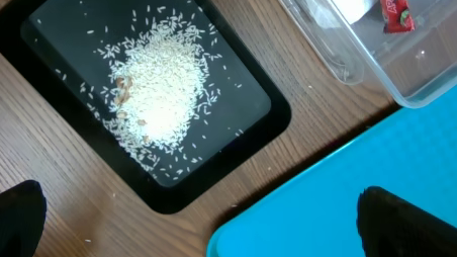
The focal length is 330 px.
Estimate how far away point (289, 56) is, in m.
0.37
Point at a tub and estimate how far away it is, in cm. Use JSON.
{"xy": [425, 72], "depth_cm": 39.0}
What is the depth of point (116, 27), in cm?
35.2
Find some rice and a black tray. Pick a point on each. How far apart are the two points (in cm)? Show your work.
Rice: pixel (157, 87), depth ≈ 36.8 cm
Black tray: pixel (11, 32), depth ≈ 34.4 cm
Offset in the image plane ≈ 16.2 cm
Depth offset = 36.8 - 34.4 = 2.4 cm
Distance = sqrt(offset in the image plane^2 + depth offset^2) = sqrt(16.2^2 + 2.4^2) = 16.4 cm
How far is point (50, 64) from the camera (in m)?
0.35
